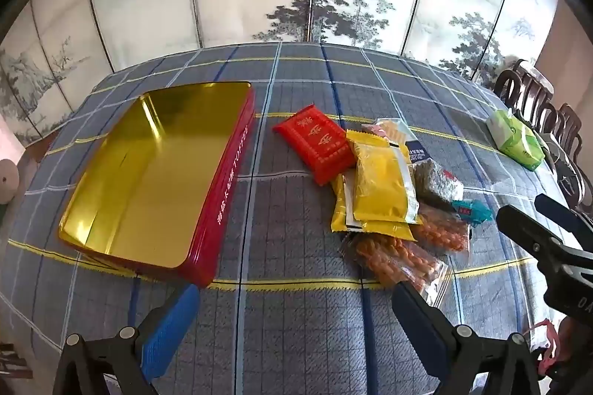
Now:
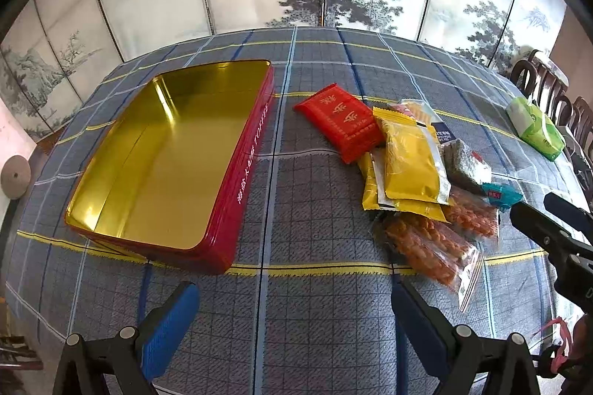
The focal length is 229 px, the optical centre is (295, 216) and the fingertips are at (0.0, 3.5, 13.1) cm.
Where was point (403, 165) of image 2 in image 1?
[372, 187]
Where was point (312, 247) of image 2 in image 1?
[286, 264]
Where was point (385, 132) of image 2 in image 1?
[356, 155]
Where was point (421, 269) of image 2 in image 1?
[388, 284]
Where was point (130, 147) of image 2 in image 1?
[118, 163]
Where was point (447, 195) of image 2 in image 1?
[415, 214]
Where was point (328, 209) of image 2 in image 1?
[301, 229]
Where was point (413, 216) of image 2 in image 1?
[380, 236]
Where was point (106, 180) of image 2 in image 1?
[96, 195]
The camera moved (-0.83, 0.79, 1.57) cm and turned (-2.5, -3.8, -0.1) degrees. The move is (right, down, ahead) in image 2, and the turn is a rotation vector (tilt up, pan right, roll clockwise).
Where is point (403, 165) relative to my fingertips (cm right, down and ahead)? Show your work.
Match in image 1: (372, 187)
Lens distortion: too large to triangulate
Estimated depth ≈ 16.0 cm
Right of the camera ≈ 8.3 cm
Down from the camera ≈ -4.0 cm
Offset = (right, down, depth) - fingertips = (8.3, -4.0, 16.0) - (0.0, 3.5, 13.1) = (8.3, -7.5, 2.9) cm
Would closing now pinch that exact spot? no
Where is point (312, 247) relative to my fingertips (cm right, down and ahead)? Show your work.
Match in image 1: (286, 264)
Lens distortion: small
Corrected for the turn = (286, 264) rotated by (2.5, 3.8, 0.1) degrees = (301, 254)
Shift in x = 301 - 312 = -11 px
Pixels from centre = 301 - 295 = 6 px
Depth = (focal length × move right - pixels from centre × move ahead) / shift = (229 × (-0.83) - 6 × 1.57) / (-11) = (-190.07 - 9.42) / (-11) = -199.49 / (-11) = 18.1 cm
Right of the camera = (x - centre x) × depth / focal length = (312 - 295) × 18.1 / 229 = 1.3 cm
Down from the camera = (y - centre y) × depth / focal length = (247 - 216) × 18.1 / 229 = 2.5 cm
Offset = (right, down, depth) - fingertips = (1.3, 2.5, 18.1) - (0.0, 3.5, 13.1) = (1.3, -1.0, 5.0) cm
Would closing now pinch that exact spot? no
